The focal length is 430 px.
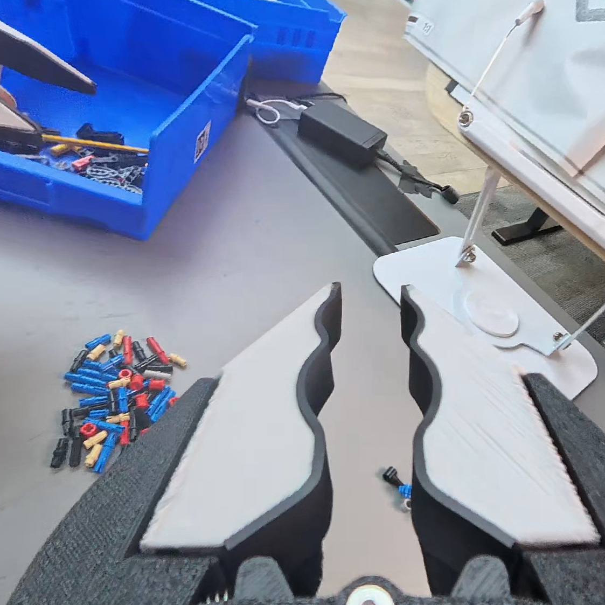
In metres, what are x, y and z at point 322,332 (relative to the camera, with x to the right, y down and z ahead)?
(0.006, 0.008, 0.110)

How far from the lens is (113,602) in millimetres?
59

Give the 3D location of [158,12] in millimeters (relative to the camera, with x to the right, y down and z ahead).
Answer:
(-146, -309, 526)

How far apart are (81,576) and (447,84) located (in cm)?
39.2

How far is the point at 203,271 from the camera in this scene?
15.38 inches

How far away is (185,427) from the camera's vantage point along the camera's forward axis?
0.085m

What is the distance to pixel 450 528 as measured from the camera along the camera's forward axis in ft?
0.213

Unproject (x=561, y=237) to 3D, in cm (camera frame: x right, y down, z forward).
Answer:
(132.0, -32.8, 204.0)

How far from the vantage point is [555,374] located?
0.386 metres

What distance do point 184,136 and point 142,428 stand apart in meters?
0.237

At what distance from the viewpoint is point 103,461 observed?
265 millimetres

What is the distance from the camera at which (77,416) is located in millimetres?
283

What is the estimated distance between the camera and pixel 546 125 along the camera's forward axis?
0.291 metres

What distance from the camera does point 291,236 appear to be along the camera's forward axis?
17.58 inches
